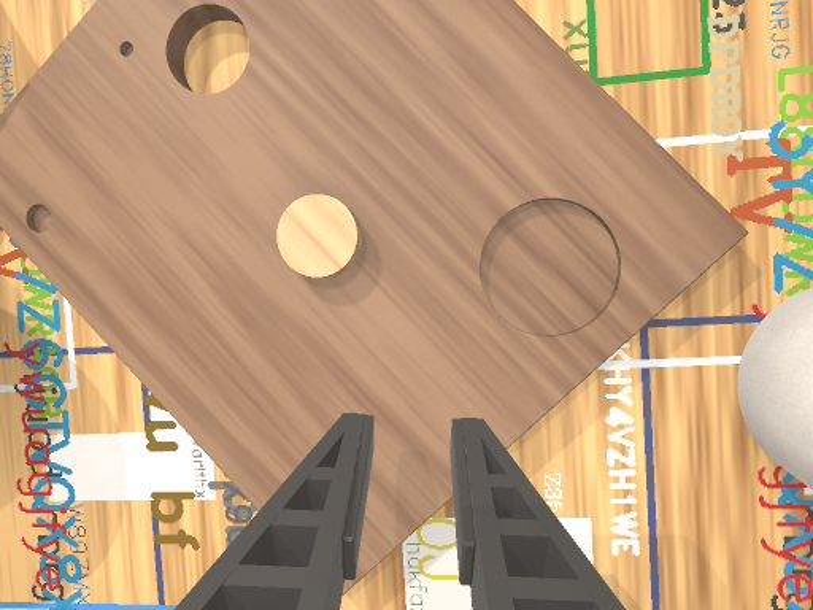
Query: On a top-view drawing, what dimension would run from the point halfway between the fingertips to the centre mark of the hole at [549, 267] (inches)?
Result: 2 in
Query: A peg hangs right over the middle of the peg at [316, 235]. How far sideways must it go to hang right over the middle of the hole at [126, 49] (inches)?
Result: 3 in
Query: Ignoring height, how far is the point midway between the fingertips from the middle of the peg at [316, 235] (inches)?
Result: 2 in
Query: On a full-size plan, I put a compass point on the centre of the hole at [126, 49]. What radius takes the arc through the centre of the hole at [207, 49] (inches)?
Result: 1 in
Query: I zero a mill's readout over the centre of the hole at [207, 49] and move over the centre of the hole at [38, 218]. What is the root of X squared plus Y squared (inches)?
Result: 3 in
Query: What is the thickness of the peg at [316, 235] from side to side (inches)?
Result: 1 in
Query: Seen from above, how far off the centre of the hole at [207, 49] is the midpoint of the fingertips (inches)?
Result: 5 in
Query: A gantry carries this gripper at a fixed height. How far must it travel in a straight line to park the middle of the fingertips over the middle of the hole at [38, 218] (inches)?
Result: 5 in
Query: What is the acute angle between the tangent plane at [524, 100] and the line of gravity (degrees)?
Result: 90°
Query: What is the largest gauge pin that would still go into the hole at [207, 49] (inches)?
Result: 1 in
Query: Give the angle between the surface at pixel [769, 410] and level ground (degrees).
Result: 87°
